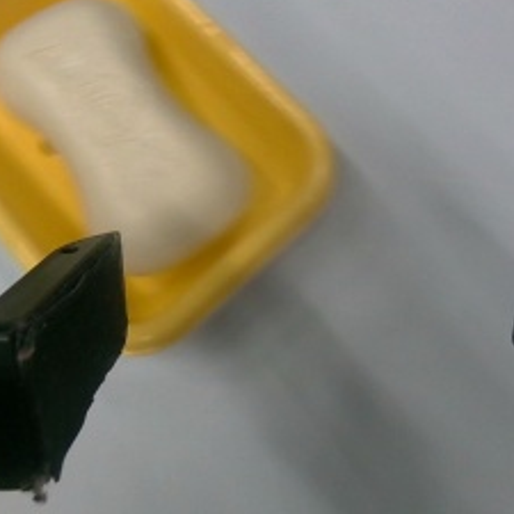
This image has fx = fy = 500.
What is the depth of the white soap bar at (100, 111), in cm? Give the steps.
Physical span ≈ 8.6 cm
Edge pixels: (29, 19), (203, 243)
Span in the image = sqrt((203 - 29)^2 + (243 - 19)^2) = 284 px
Depth = focal length * physical span / span in the image = 500 * 8.6 / 284 = 15.1 cm
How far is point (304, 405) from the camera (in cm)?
16.6
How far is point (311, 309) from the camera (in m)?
0.174
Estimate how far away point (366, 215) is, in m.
0.182
